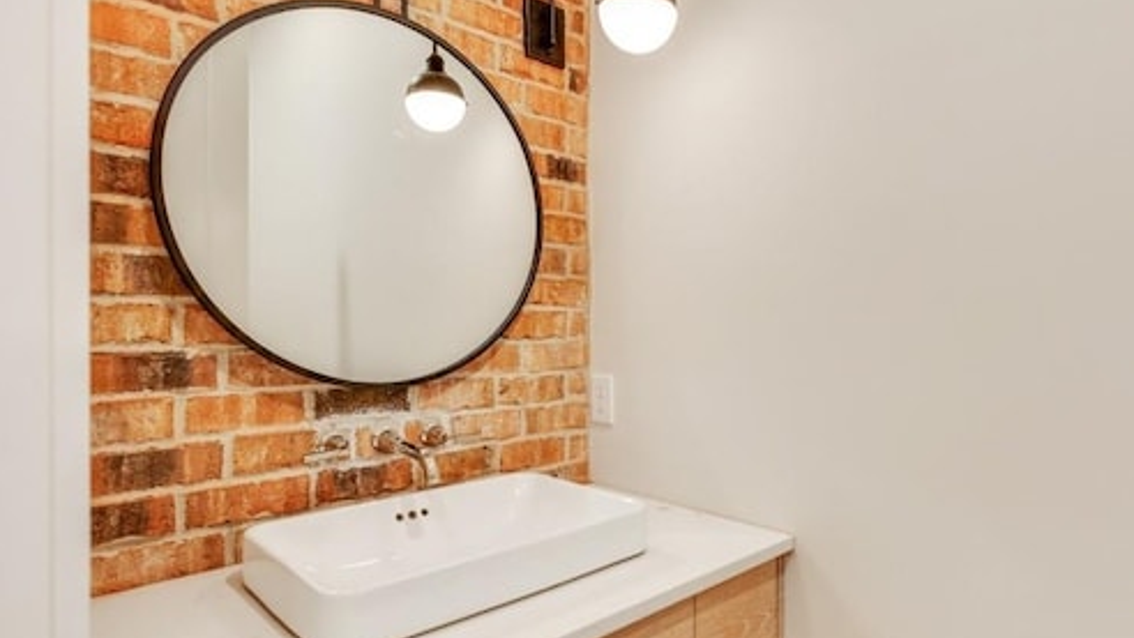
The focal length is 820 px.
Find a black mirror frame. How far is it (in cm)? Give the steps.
Position in the image: (197, 284)
Edges: (169, 86), (519, 312)
Size in pixels = sqrt((519 - 169)^2 + (312 - 86)^2) = 417 px
Physical size ≈ 56.5 cm
Depth = focal length * physical size / size in pixels = 820 * 56.5 / 417 = 111.1 cm
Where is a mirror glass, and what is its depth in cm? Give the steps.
Position in the image: (344, 194)
Edges: (192, 56), (496, 337)
Size in pixels = sqrt((496 - 192)^2 + (337 - 56)^2) = 414 px
Physical size ≈ 64.1 cm
Depth = focal length * physical size / size in pixels = 820 * 64.1 / 414 = 127.0 cm
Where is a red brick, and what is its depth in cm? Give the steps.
Position in the image: (157, 563)
Edges: (93, 576), (224, 547)
Size in pixels = sqrt((224 - 93)^2 + (576 - 547)^2) = 134 px
Physical size ≈ 18.3 cm
Depth = focal length * physical size / size in pixels = 820 * 18.3 / 134 = 112.0 cm
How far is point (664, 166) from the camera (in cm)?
146.2
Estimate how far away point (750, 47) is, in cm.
132.0
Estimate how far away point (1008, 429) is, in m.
1.063
